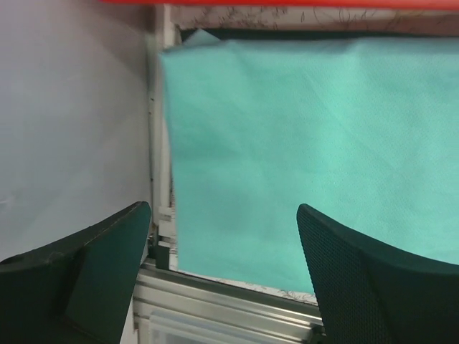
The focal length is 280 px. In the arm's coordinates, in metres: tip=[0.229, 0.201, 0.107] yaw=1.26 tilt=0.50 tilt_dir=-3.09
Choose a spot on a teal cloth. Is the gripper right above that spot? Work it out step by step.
Teal cloth: at (340, 127)
Where the gripper would land: (242, 156)
Offset right in the picture ≈ 0.070 m
Offset up in the picture ≈ 0.029 m
Picture right, in the arm's axes = (cos(yaw), sin(yaw)) = (cos(1.26), sin(1.26)) = (0.306, 0.952)
Picture up, in the arm's axes = (-sin(yaw), cos(yaw)) = (-0.952, 0.306)
Move = offset right × picture right + offset up × picture up = 0.070 × (0.306, 0.952) + 0.029 × (-0.952, 0.306) = (-0.006, 0.076) m
New position = tip + move = (0.229, 0.201) + (-0.006, 0.076) = (0.223, 0.277) m
Length of the move = √((-0.006)² + 0.076²) = 0.076 m
Lined up (within 0.02 m)? 0.076 ≥ 0.02, so no
